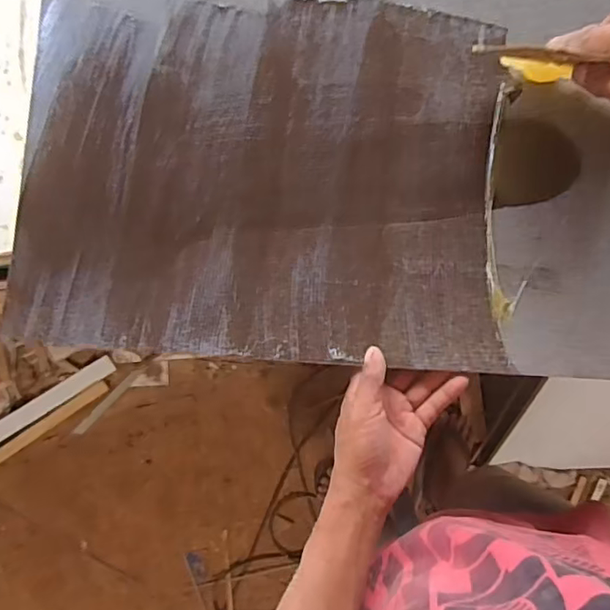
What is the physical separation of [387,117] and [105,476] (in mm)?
1107

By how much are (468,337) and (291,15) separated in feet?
1.064

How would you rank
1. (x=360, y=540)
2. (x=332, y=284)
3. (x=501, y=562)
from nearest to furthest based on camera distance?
1. (x=501, y=562)
2. (x=360, y=540)
3. (x=332, y=284)

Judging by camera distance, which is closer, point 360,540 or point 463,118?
point 360,540

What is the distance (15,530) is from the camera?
1264 mm

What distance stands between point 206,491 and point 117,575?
292 mm

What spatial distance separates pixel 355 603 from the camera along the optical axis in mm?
386

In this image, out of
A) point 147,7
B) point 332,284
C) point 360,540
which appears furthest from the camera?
point 147,7

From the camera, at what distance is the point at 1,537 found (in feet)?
4.194

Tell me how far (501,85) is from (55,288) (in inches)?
16.79

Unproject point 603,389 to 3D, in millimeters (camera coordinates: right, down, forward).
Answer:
(700, 200, 1248)

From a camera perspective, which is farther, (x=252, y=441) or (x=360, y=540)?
(x=252, y=441)

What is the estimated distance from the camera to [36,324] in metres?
0.484

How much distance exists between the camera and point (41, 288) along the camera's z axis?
0.493 m

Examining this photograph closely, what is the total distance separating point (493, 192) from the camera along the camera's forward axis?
1.555 ft

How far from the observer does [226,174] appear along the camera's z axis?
0.503 metres

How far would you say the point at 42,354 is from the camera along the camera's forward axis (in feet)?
4.236

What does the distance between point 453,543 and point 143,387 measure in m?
1.068

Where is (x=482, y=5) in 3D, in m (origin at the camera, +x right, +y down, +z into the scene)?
(0.155, -0.257, 0.504)

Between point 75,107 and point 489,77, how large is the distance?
366 millimetres

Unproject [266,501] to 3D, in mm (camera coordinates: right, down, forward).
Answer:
(-91, 479, 1289)

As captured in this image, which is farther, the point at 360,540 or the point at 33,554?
the point at 33,554

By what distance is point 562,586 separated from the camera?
0.288 meters
